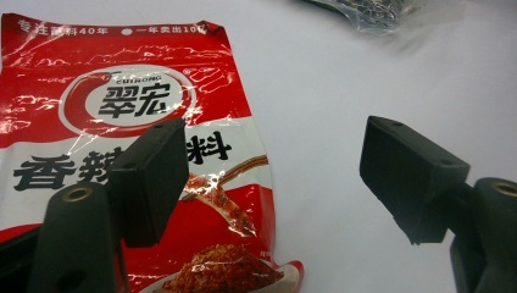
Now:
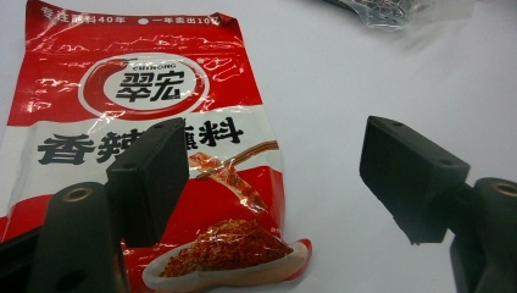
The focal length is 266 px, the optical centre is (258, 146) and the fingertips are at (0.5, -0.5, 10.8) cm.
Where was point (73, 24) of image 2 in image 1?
[53, 36]
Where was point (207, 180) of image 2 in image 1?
[194, 201]
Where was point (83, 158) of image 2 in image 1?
[63, 181]
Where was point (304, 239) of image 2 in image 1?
[295, 261]
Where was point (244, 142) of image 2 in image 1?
[232, 158]
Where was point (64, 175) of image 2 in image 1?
[41, 202]
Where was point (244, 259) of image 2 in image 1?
[232, 288]
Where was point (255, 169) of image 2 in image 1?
[243, 187]
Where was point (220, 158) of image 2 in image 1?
[207, 176]
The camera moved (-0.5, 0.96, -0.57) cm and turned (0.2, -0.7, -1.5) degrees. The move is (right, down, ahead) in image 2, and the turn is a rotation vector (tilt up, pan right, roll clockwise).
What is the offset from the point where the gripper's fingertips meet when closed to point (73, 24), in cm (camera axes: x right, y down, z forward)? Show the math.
In image 1: (53, 36)
Lens distortion: small
With the camera's turn undone = (53, 36) rotated by (-0.2, 0.7, 1.5) degrees = (61, 33)
Parallax in x = 61 - 73 = -12 px
Pixels from centre = 61 - 258 = -197 px
Depth = (focal length · move right - pixels from centre · move ahead) / parallax = (266 · (-0.5) - (-197) · (-0.57)) / (-12) = (-133 - 112.29) / (-12) = -245.29 / (-12) = 20.4 cm
Right of the camera ≈ -14.4 cm
Down from the camera ≈ -9.5 cm
From the fingertips = (right, down, depth) - fingertips = (-14.4, -9.5, 20.4) - (0.5, -0.5, 10.8) = (-14.9, -9.0, 9.6) cm
Between the fingers? no
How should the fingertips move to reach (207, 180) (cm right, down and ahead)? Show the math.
In image 1: (194, 201)
Lens distortion: small
With the camera's turn undone = (194, 201) rotated by (-0.2, 0.7, 1.5) degrees = (196, 200)
Parallax in y = 200 - 180 = 20 px
Pixels from centre = 200 - 146 = 54 px
Depth = (focal length · move down - pixels from centre · move ahead) / parallax = (266 · 0.96 - 54 · (-0.57)) / 20 = (255.36 - (-30.78)) / 20 = 286.14 / 20 = 14.3 cm
Right of the camera = (x - centre x) · depth / focal length = (207 - 258) · 14.3 / 266 = -2.7 cm
Down from the camera = (y - centre y) · depth / focal length = (180 - 146) · 14.3 / 266 = 1.8 cm
From the fingertips = (right, down, depth) - fingertips = (-2.7, 1.8, 14.3) - (0.5, -0.5, 10.8) = (-3.2, 2.3, 3.5) cm
Between the fingers? no
